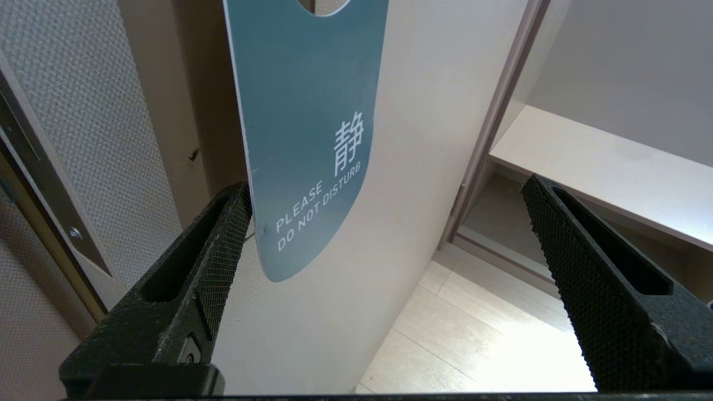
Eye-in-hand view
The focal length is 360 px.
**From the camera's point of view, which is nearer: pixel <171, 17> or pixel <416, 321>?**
pixel <171, 17>

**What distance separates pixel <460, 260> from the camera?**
48.0 in

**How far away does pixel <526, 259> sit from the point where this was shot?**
47.3 in

